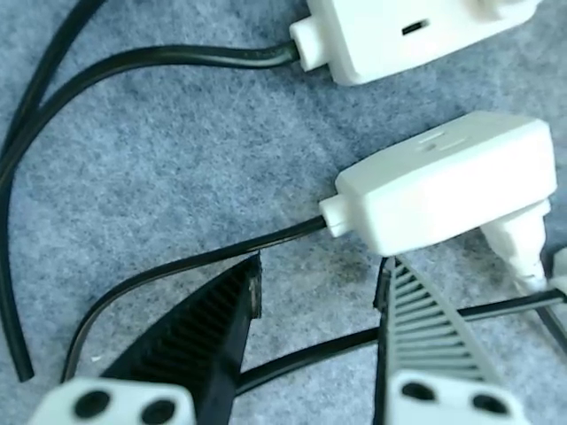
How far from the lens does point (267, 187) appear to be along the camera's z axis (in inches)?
4.75

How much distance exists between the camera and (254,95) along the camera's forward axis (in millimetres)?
113

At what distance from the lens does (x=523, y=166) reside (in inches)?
3.76

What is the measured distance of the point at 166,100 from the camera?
112 mm

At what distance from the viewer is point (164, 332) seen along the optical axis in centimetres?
9.3

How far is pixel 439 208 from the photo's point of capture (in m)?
0.096

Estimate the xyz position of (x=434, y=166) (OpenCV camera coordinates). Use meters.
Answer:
(0.036, -0.011, 0.095)

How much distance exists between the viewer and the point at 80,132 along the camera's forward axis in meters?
0.112

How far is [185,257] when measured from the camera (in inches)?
4.92

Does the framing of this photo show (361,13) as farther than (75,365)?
No

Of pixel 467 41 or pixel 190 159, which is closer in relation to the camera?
pixel 467 41

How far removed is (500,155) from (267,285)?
0.249 feet

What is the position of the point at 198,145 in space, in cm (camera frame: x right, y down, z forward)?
(-2.5, -2.0, 11.6)

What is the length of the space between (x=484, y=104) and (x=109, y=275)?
4.91 inches

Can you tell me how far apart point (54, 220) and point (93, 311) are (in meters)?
0.030

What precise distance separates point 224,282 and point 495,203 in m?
0.073

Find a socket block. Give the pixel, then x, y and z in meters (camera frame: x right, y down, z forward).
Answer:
(452,181), at (0.040, -0.007, 0.095)
